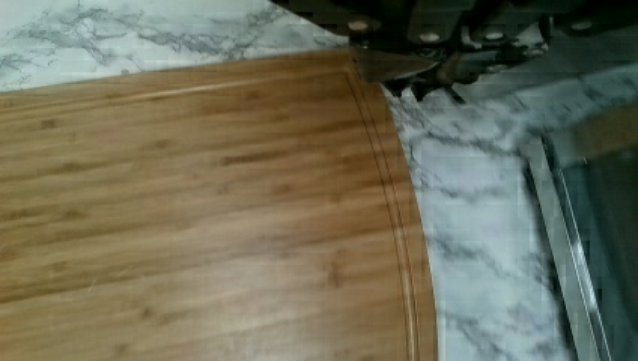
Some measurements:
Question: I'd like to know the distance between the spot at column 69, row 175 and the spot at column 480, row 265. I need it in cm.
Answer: 34.1 centimeters.

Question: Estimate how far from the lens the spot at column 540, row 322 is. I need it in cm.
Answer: 39.5 centimeters.

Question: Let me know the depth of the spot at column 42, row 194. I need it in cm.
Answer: 35.5 centimeters.

